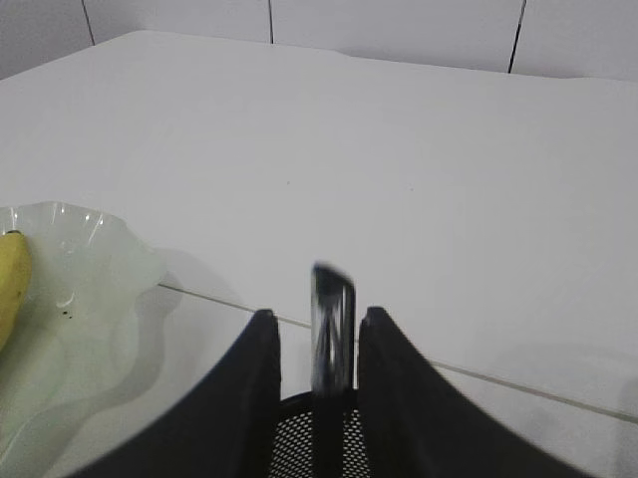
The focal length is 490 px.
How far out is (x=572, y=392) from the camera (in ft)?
0.913

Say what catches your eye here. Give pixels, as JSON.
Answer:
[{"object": "dark pen", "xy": [331, 330]}]

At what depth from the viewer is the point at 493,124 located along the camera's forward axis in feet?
1.863

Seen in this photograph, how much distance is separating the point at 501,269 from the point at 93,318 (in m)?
0.286

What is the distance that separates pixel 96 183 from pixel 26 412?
25.6 cm

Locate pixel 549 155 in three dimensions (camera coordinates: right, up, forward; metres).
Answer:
(0.235, 0.067, 0.506)

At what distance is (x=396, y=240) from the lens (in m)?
0.394

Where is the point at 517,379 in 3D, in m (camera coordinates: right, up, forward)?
(0.114, -0.092, 0.286)

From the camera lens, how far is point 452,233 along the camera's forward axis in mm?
401

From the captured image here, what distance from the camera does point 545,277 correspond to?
356mm

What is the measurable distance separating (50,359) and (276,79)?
0.507 metres

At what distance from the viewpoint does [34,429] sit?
0.840 ft

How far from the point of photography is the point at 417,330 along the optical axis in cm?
31.8

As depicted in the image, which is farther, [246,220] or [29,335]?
[246,220]

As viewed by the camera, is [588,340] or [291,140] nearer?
[588,340]

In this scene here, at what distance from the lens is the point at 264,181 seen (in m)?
0.474

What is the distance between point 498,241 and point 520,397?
0.477ft

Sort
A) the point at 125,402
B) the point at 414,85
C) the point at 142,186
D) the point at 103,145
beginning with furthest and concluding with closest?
the point at 414,85 → the point at 103,145 → the point at 142,186 → the point at 125,402
